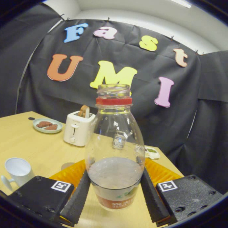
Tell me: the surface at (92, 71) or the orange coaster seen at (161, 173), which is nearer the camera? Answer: orange coaster seen at (161, 173)
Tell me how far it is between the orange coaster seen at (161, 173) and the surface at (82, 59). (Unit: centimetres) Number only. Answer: 101
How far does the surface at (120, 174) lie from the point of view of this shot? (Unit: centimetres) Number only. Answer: 8
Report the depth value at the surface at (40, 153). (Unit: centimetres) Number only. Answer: 33
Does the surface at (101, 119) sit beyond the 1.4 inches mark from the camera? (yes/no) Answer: Yes
